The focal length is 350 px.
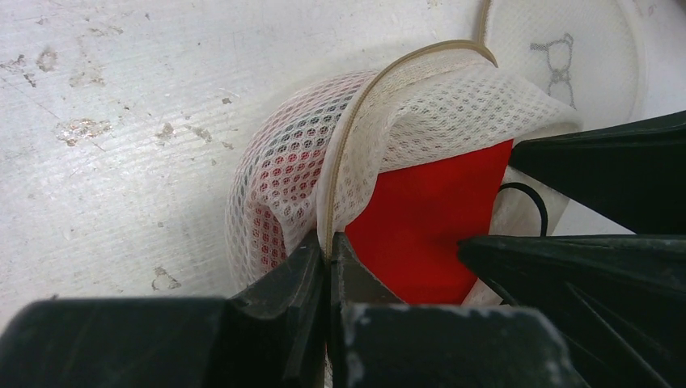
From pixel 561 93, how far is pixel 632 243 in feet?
0.595

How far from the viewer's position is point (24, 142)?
15.1 cm

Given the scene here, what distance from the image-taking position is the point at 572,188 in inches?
7.01

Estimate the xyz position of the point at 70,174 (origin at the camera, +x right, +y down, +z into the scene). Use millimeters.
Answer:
(-123, -11, 158)

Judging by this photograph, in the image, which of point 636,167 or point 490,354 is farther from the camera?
point 636,167

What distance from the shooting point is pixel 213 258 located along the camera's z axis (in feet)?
0.588

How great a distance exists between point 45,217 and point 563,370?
197 millimetres

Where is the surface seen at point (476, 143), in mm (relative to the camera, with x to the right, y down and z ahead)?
(59, -24, 153)

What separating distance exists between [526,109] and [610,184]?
57mm

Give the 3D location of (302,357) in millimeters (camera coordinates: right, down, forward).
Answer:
(-8, 34, 74)

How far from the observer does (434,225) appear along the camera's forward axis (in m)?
0.169

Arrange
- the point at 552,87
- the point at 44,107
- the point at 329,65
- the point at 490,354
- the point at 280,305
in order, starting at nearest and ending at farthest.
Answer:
1. the point at 490,354
2. the point at 280,305
3. the point at 44,107
4. the point at 329,65
5. the point at 552,87

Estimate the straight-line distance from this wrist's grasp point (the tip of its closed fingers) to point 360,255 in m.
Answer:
0.021

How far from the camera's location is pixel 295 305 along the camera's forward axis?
2.87 inches

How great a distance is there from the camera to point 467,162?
0.537ft

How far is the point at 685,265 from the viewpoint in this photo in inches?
3.74

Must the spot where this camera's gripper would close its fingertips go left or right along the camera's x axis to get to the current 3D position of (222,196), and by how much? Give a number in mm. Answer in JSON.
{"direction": "left", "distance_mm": 55}

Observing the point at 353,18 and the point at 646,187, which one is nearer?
the point at 646,187

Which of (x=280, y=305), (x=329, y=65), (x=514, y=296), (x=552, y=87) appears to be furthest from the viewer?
(x=552, y=87)

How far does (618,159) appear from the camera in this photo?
0.520 ft

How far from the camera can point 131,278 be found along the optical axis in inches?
6.60

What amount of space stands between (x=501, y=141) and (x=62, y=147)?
0.198 m

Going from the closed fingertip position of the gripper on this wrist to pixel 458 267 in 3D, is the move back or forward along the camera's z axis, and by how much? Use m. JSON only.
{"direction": "forward", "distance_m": 0.028}

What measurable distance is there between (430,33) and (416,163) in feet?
0.346

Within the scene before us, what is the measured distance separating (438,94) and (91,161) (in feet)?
0.517

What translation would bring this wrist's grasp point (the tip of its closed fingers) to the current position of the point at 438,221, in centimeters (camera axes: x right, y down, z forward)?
(5.2, -0.6, 2.0)

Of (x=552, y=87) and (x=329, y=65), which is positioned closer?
(x=329, y=65)
